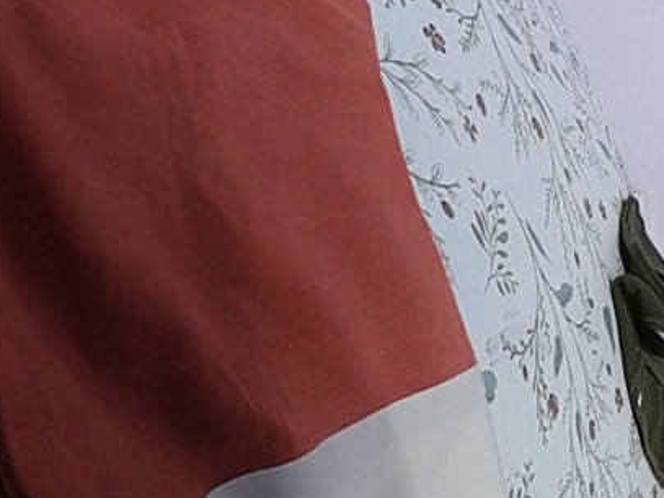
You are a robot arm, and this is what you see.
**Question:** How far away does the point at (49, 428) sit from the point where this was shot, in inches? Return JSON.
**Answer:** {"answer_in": 3.0}

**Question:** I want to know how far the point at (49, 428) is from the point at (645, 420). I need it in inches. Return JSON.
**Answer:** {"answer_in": 14.2}

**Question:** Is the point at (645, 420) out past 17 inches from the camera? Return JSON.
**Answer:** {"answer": false}

